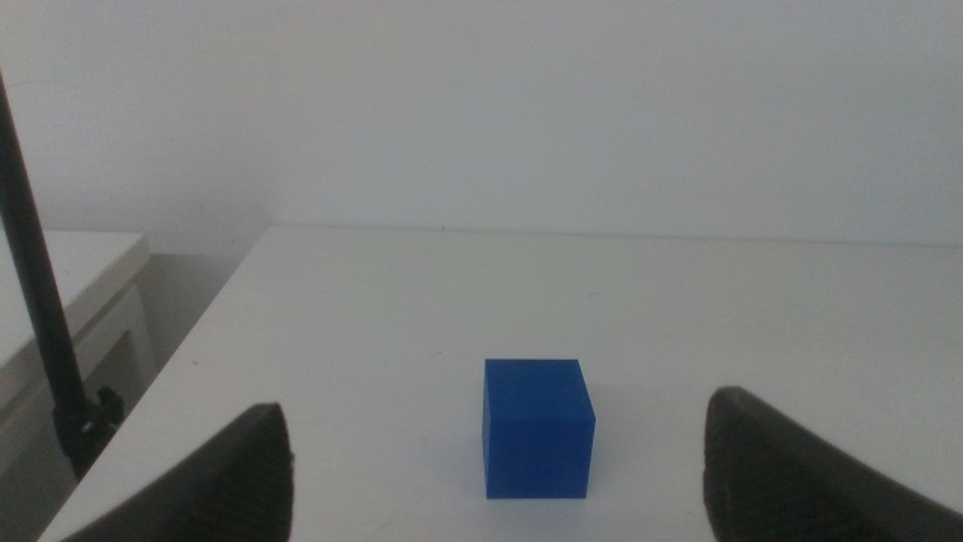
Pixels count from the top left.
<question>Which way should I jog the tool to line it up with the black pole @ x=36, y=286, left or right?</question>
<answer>left</answer>
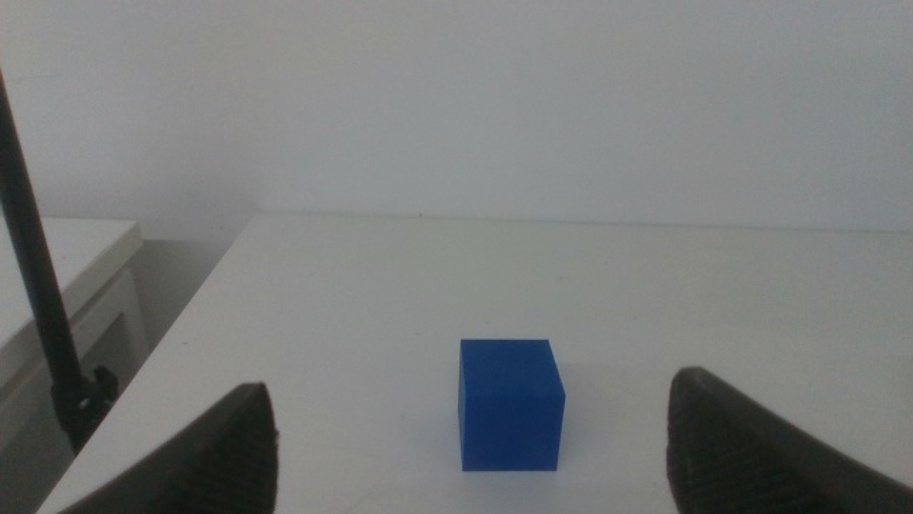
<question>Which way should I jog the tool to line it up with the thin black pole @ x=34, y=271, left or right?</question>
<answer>left</answer>
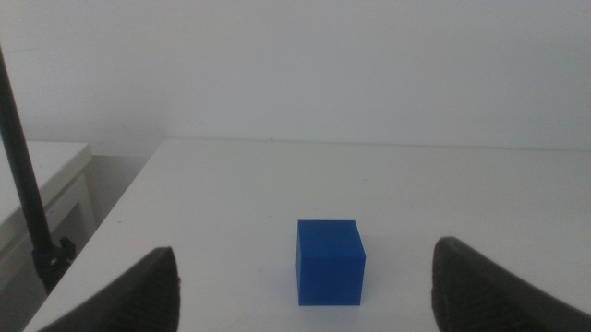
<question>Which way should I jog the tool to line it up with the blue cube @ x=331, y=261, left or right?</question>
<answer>right</answer>
